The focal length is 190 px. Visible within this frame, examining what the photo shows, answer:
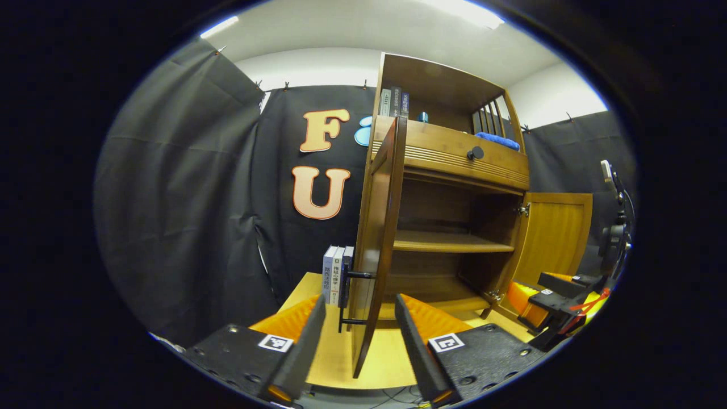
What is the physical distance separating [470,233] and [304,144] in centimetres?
103.2

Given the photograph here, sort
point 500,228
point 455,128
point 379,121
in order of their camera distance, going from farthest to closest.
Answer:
1. point 455,128
2. point 500,228
3. point 379,121

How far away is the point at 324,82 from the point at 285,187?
81.1 cm

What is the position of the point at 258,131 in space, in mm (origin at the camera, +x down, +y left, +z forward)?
(-524, 627, 870)

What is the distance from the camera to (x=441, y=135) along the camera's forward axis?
0.43 m

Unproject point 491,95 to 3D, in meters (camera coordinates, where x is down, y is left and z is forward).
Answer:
(-0.599, -0.601, 0.518)

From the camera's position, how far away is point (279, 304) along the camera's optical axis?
102.1 centimetres

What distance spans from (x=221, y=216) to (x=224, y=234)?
4.12 inches

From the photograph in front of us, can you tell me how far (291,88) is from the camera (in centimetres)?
88.8

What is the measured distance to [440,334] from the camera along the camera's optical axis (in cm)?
7.1

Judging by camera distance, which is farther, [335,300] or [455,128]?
[455,128]

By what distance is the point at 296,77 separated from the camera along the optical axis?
2.852 ft

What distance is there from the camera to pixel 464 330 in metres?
0.07

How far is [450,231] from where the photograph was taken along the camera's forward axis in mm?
811

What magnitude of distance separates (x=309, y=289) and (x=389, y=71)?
116.6 cm

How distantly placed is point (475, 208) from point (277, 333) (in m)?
0.93

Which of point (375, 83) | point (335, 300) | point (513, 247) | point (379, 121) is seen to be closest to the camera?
point (379, 121)

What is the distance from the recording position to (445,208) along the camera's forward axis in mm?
800

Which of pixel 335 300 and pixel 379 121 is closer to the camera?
pixel 379 121

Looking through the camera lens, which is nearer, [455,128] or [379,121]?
[379,121]

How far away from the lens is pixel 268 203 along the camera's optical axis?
3.072 ft

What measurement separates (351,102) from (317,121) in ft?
0.77

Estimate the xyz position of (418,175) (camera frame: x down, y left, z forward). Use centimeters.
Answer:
(-9.8, -14.5, 44.9)
